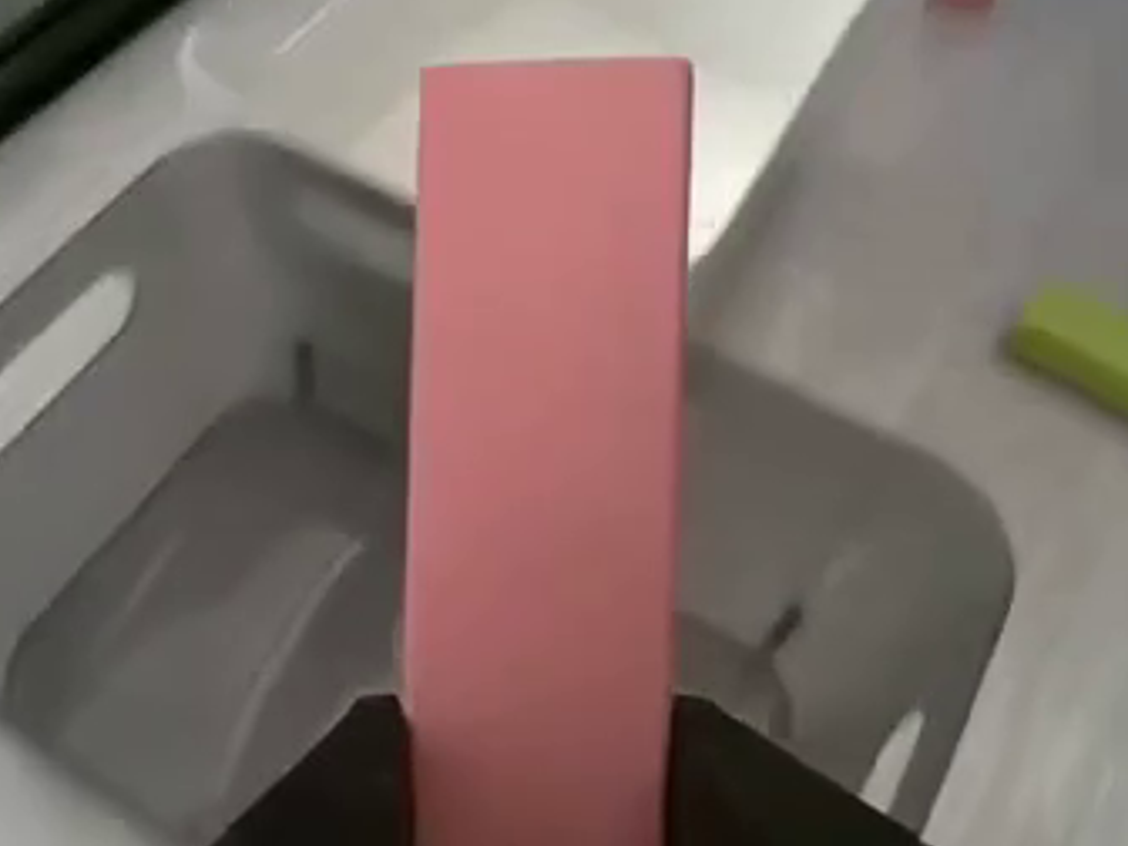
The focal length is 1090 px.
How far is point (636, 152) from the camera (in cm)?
9.8
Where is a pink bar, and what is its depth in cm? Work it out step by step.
Pixel: (552, 206)
Edges: (409, 470), (674, 478)
Size in pixels = √((674 − 409)² + (478 − 470)²) = 265 px
True size ≈ 2.4 cm
Distance = focal length × true size / size in pixels = 1090 × 2.4 / 265 = 9.9 cm
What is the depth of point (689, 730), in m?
0.099
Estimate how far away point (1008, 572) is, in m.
0.198
